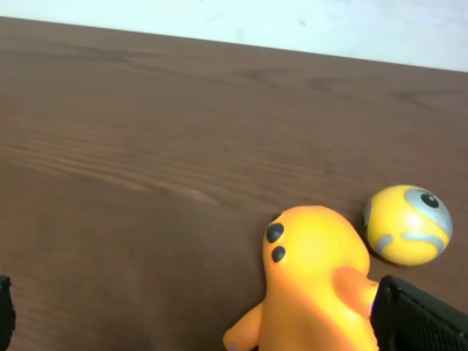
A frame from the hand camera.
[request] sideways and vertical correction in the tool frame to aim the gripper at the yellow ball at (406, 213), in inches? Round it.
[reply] Right: 6in, then down: 3in
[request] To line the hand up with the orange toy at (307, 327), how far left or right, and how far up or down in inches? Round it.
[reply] Right: 2in, then down: 3in
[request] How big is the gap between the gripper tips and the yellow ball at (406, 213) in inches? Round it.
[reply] ~9in
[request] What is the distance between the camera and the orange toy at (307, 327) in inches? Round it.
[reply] ~7in
